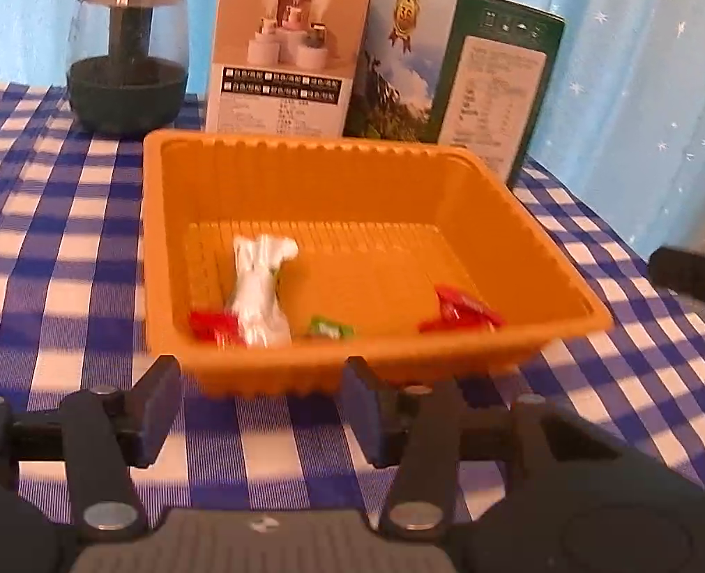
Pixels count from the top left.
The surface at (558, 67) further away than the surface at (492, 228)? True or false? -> true
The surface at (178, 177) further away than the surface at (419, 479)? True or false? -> true
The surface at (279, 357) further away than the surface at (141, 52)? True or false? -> false
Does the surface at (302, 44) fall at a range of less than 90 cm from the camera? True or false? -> true
